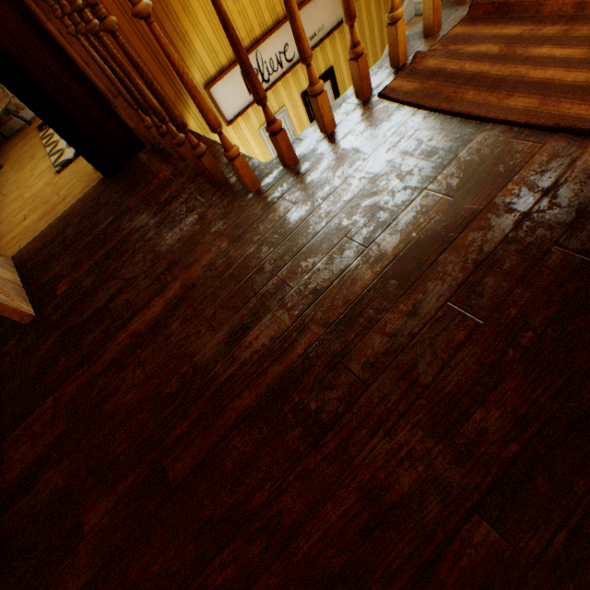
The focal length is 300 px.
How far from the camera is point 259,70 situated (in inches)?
126

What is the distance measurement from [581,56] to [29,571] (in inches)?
128

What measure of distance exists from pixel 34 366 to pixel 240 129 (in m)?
3.03

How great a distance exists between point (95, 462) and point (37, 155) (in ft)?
17.4

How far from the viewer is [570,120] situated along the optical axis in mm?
1226

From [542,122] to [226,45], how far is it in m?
2.97

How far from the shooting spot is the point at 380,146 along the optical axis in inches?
64.4

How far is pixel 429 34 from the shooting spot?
1.99m

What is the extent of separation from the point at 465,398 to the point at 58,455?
1798mm

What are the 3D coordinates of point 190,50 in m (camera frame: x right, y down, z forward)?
(-0.98, -2.30, 2.78)

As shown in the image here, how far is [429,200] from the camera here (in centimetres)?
133

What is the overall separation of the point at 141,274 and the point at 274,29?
2.97 m

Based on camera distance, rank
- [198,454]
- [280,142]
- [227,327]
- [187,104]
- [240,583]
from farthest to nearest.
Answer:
[187,104]
[280,142]
[227,327]
[198,454]
[240,583]

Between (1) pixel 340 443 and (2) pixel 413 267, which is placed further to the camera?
(2) pixel 413 267

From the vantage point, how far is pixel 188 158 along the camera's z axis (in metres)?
2.14

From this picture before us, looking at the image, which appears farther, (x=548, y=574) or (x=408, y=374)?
(x=408, y=374)

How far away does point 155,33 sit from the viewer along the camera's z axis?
4.02 feet

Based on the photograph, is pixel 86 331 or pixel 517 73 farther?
pixel 86 331

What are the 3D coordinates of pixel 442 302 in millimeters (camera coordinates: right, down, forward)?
(539, 29, 1082)

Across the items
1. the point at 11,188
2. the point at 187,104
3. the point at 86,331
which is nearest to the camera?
the point at 86,331

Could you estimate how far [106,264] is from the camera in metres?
2.13

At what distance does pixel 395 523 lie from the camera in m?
0.83

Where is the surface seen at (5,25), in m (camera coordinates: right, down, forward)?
(-2.03, -1.89, 2.07)
